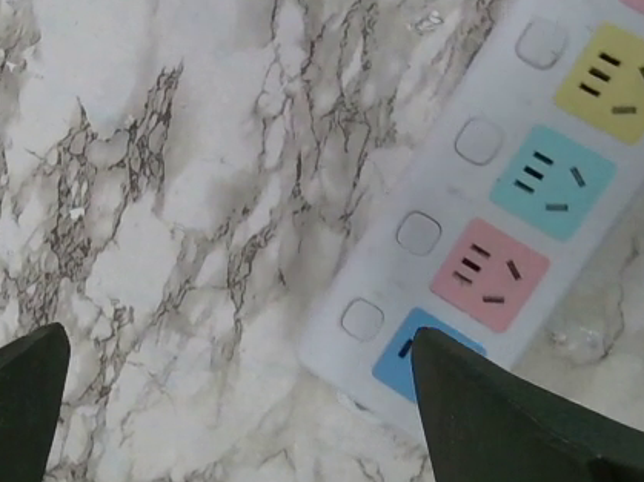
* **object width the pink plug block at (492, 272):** 3.4 cm
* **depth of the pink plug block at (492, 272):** 23.4 cm
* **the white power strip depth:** 22.0 cm
